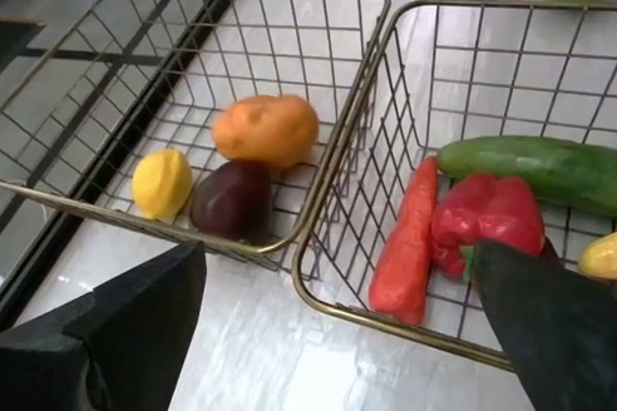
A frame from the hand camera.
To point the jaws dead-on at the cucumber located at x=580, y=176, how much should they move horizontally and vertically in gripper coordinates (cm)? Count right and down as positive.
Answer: [18.1, 3.0]
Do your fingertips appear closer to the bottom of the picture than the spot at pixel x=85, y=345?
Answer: no
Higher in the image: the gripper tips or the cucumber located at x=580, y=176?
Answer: the cucumber located at x=580, y=176
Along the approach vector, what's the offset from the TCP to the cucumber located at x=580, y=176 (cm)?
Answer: 16.8
